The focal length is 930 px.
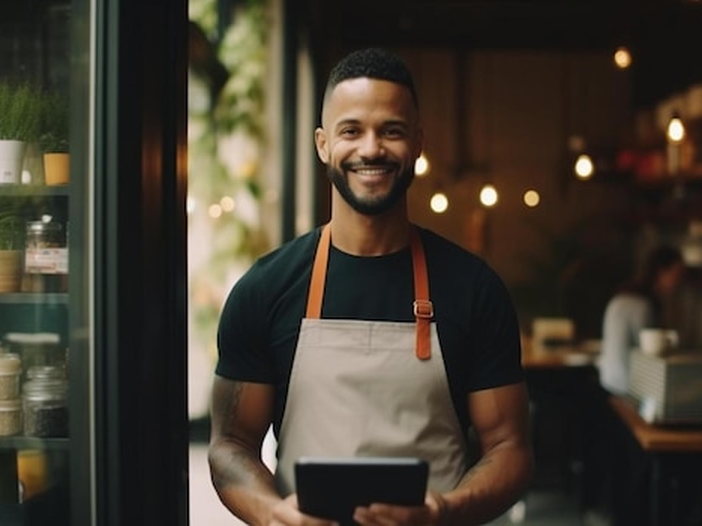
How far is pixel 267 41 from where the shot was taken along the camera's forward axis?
594 centimetres

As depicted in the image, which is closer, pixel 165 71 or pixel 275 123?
pixel 165 71

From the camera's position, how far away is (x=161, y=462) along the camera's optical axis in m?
1.67

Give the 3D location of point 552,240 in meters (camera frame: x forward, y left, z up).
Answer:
(7.93, -1.73, 0.19)

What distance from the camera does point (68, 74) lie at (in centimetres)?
186

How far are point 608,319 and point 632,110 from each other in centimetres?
349

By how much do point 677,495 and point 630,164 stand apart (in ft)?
13.6

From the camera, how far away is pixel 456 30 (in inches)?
327

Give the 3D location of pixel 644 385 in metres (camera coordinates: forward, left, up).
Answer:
(4.28, -1.37, -0.57)

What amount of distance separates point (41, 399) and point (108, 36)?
30.4 inches

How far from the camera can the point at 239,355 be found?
6.03ft

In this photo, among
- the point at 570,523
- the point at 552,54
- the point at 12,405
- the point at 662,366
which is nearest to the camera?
the point at 12,405

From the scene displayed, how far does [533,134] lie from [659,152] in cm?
162

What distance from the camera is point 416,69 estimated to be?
28.2 feet

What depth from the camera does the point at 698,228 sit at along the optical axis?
623 centimetres

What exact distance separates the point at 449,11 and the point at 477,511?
6322mm

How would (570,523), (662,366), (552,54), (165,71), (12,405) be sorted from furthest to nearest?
(552,54)
(570,523)
(662,366)
(12,405)
(165,71)

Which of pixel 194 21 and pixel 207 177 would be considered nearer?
pixel 194 21

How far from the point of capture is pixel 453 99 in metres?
8.59

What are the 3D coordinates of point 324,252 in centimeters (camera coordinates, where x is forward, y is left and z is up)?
(187, 5, 2)

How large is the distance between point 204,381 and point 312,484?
4405 millimetres

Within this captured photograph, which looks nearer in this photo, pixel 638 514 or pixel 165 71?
pixel 165 71

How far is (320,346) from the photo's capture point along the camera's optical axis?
182 cm
